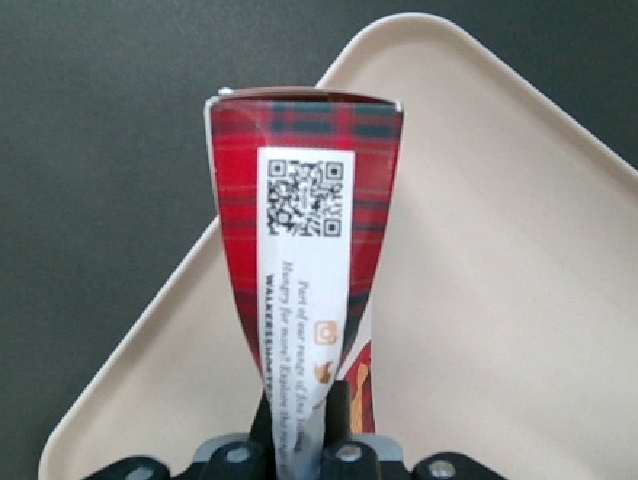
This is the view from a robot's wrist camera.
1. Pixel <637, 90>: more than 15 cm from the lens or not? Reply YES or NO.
YES.
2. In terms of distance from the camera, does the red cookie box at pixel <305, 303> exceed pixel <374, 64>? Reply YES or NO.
NO.
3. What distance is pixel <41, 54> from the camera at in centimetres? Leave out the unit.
23.6
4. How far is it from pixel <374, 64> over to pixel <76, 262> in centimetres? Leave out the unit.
15.1
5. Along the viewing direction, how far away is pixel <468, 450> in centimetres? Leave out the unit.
24.8
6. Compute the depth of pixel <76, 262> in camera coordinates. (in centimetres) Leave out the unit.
24.1
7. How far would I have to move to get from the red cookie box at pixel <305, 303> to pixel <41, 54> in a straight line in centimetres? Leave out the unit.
18.4
